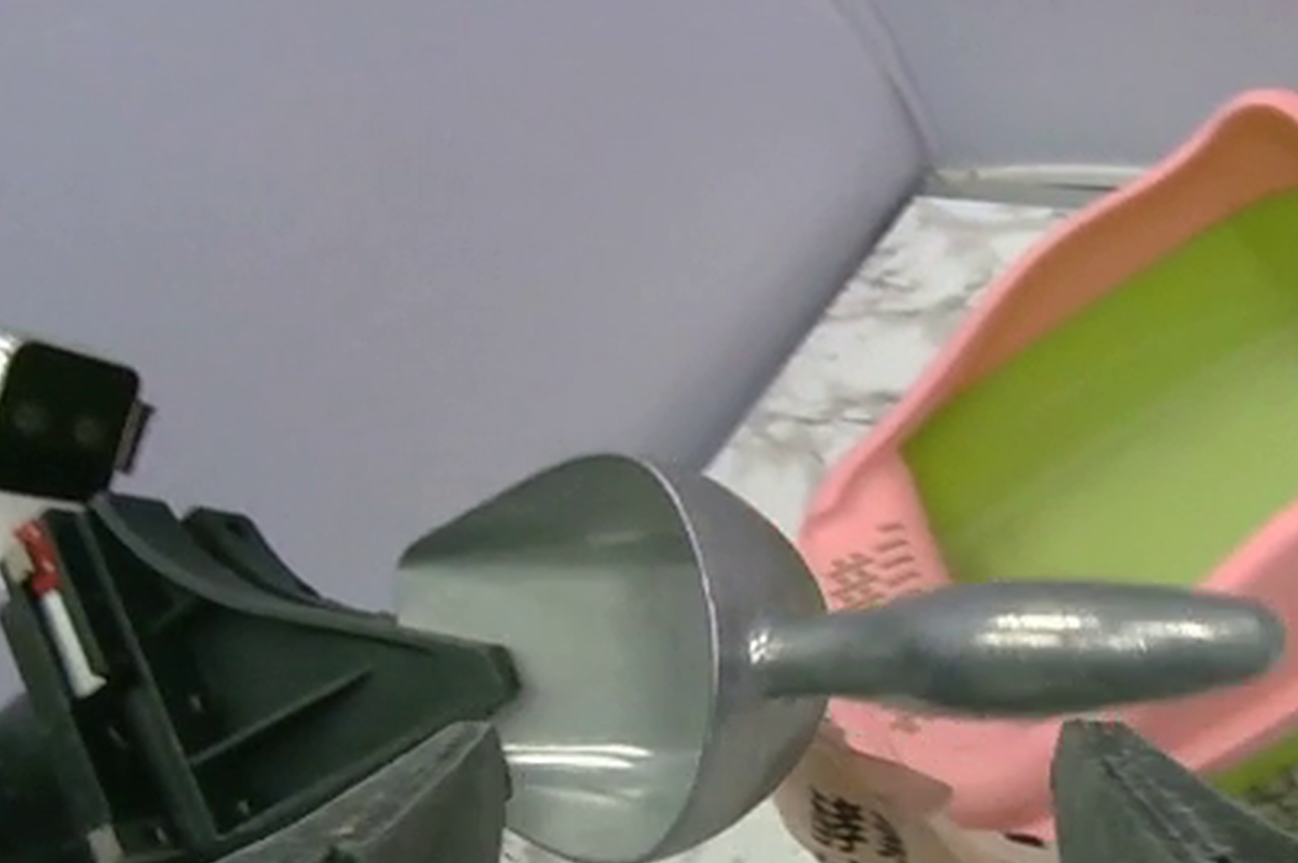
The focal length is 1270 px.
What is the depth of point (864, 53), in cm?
92.9
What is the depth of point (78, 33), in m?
0.629
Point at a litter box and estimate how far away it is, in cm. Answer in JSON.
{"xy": [1293, 381], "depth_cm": 67.0}
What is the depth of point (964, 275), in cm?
88.3
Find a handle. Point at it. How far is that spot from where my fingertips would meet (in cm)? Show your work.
Where the fingertips would meet: pixel (778, 744), depth ≈ 14.9 cm
Handle: pixel (977, 648), depth ≈ 18.1 cm
Ahead = object depth - fingertip depth = 18.1 - 14.9 = 3.2 cm
Right of the fingertips ≈ 2.7 cm
Down from the fingertips ≈ -1.0 cm
Total distance = √(ahead² + right² + down²) = √(3.2² + 2.7² + (-1.0)²) = 4.3 cm
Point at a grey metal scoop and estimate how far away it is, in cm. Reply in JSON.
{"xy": [671, 632], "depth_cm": 27.0}
